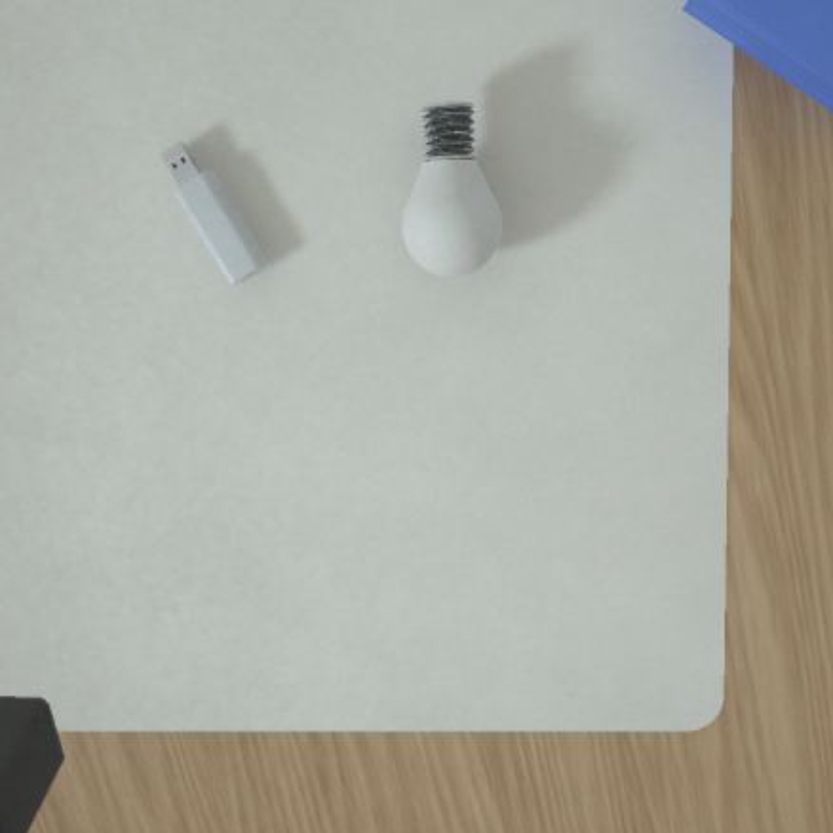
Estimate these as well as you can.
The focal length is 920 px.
Going by the picture from the wrist, should the gripper shift up or shift down to point at the bulb? -> up
Going by the picture from the wrist, should the gripper shift up or shift down to point at pixel (472, 212)? -> up
Going by the picture from the wrist, should the gripper shift up or shift down to point at pixel (717, 198)? -> up
how should u move the fingers to reach the plug (side, height, depth)
Report lengths in centimeters. Just the number. Positive means right and down and forward. -> (-9, 0, 23)
Give the along-axis distance from the fingertip plane to the bulb. Report lengths in centimeters. Just the number. -> 20
